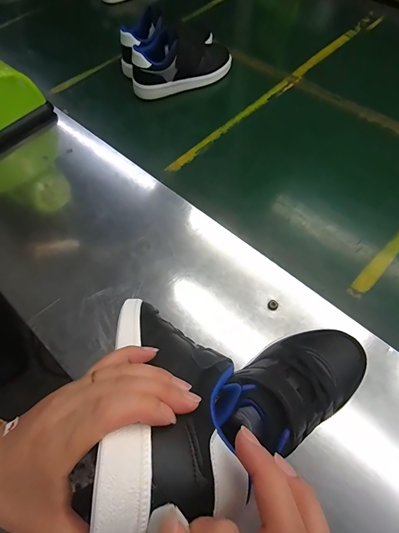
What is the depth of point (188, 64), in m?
0.567
